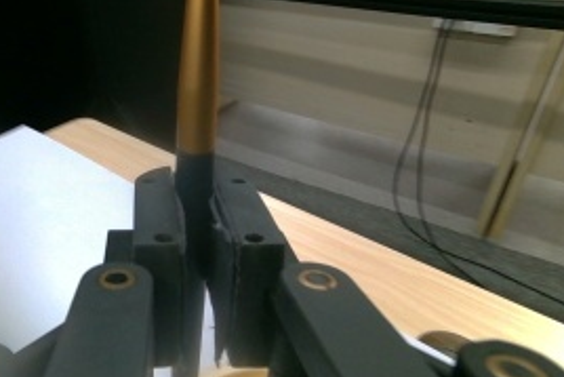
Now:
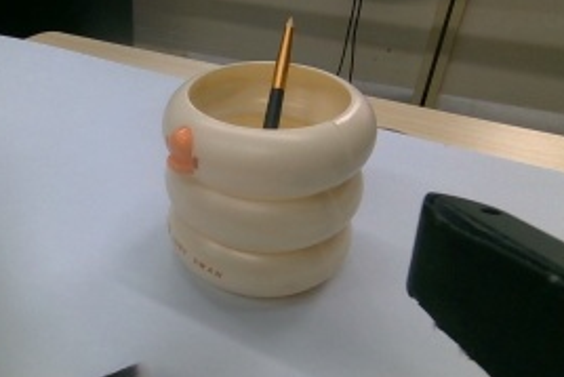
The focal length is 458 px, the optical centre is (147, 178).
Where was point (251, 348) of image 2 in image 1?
out of view
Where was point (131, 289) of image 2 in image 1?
out of view
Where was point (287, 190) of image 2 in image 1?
out of view
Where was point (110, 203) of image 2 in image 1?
out of view
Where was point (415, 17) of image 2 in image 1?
[503, 89]
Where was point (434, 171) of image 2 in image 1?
out of view
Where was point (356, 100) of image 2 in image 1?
out of view
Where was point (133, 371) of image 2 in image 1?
out of view
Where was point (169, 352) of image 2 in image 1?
out of view
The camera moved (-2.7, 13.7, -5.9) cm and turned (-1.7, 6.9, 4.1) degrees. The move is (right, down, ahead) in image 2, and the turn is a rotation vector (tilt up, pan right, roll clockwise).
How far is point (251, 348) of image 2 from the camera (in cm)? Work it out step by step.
Match in image 1: out of view, so can't triangulate
Depth by eye ≈ 21.7 cm
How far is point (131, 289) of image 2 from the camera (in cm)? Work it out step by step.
Match in image 1: out of view, so can't triangulate
Depth by eye ≈ 25.2 cm
